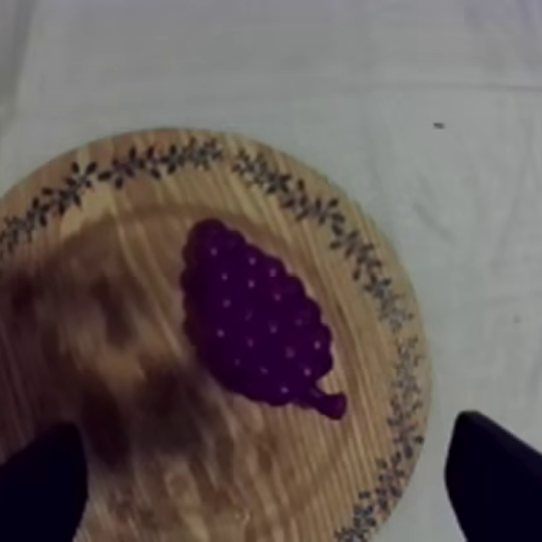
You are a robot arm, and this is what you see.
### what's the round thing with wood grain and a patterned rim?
a wooden plate

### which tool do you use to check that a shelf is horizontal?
a spirit level

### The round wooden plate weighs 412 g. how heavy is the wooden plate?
The wooden plate weighs 412 g.

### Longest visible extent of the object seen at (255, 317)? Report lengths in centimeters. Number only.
14.8

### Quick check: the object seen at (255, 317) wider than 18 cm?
no

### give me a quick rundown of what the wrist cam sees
A round wooden plate with a dark leafy pattern around its rim sits on a white cloth. A purple, bumpy object shaped like a bunch of grapes lies on it. Two dark gripper fingers show at the bottom corners, and a shadow falls across the left of the plate.

